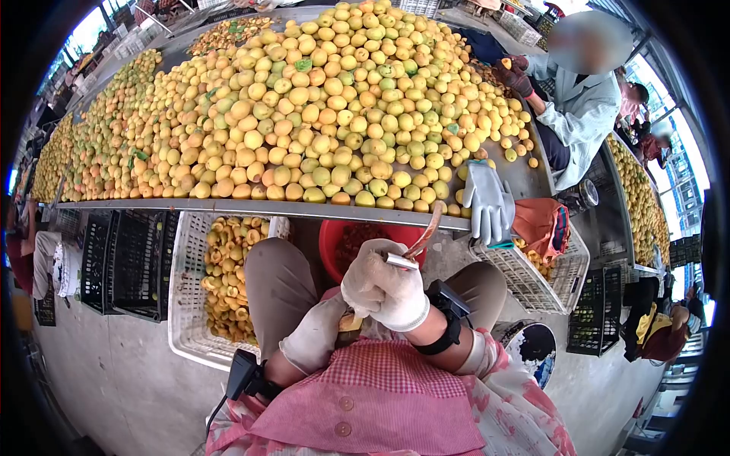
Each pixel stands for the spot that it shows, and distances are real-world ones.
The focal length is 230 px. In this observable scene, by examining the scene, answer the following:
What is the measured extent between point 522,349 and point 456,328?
2.458 feet

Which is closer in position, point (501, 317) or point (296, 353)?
point (296, 353)

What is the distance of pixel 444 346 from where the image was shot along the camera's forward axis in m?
0.26

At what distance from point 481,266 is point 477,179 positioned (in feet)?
0.67

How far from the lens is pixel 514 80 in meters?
0.49

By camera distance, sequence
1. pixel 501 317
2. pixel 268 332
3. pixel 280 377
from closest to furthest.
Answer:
pixel 280 377, pixel 268 332, pixel 501 317

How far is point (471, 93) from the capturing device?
49.6 centimetres

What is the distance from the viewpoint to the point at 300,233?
880mm

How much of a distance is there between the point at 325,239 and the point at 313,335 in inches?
15.06

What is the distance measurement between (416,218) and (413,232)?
0.23 m

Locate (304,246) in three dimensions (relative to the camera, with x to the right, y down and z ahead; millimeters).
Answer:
(-223, 17, 864)

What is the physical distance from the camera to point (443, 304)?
29.4cm

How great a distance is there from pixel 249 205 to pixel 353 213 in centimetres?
21.2

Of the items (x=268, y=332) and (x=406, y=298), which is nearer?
(x=406, y=298)

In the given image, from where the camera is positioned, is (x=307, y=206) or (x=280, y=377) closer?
(x=280, y=377)

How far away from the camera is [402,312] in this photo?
0.730 feet

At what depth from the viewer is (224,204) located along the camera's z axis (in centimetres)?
42.0

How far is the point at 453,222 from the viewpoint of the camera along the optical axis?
458 millimetres

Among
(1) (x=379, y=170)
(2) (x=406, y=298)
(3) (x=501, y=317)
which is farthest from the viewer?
(3) (x=501, y=317)

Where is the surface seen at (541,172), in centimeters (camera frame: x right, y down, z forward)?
(57.1, -22.3, 56.5)

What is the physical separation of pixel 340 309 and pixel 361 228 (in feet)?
2.01

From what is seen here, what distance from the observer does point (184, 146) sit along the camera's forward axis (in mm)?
427

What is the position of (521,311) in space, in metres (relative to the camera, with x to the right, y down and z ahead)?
(0.766, 0.335, 0.907)
